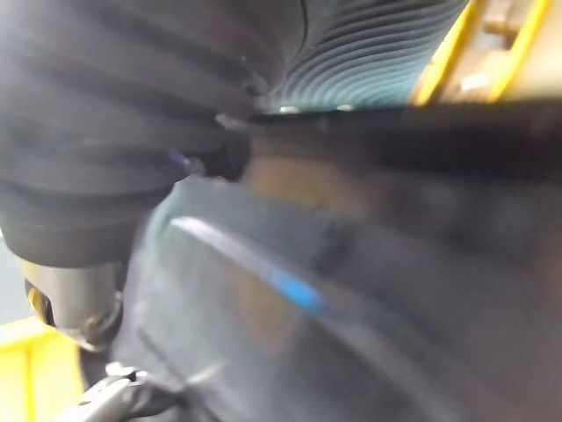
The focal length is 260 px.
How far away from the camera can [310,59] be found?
15.5cm

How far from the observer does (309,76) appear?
0.557ft

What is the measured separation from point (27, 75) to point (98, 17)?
0.092 ft

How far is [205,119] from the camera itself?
0.130 meters

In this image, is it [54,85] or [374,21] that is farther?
[374,21]

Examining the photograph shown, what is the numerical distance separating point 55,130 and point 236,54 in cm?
7.7

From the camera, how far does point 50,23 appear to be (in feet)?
0.221

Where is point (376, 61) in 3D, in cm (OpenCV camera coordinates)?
(7.5, -11.7, 19.3)

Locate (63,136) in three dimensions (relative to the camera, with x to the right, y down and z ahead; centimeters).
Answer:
(-7.8, -3.2, 9.8)

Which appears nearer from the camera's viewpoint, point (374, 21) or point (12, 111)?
point (12, 111)

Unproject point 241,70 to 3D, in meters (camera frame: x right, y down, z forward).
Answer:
(-0.015, -0.071, 0.124)

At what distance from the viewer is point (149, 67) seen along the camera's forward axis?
8.9 centimetres

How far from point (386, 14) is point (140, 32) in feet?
0.467

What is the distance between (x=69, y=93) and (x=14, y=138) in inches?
1.84

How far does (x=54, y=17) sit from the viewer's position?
7.0 centimetres

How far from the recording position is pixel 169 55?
8.9 centimetres

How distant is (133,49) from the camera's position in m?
0.081

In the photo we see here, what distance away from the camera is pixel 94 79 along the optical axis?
84 mm

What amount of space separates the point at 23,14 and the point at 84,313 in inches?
9.98

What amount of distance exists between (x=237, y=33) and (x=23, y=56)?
7.4cm
